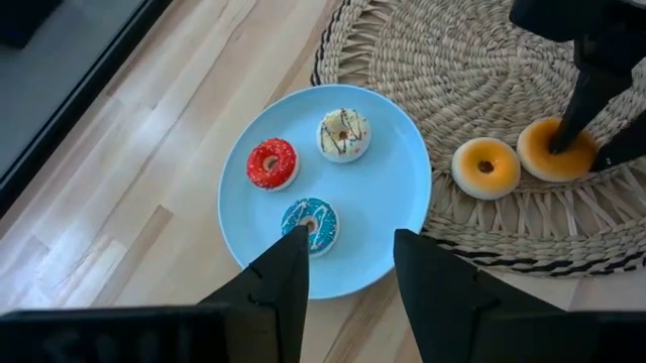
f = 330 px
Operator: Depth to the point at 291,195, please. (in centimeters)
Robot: 30.6 cm or so.
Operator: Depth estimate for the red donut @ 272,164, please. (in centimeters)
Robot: Maybe 30.8 cm.
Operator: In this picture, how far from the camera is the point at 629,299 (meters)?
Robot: About 0.223 m.
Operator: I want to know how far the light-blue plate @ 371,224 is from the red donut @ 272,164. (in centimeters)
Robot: Close to 10.8 cm.
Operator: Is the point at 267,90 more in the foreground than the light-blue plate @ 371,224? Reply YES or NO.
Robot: NO
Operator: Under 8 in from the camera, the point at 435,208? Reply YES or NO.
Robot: NO
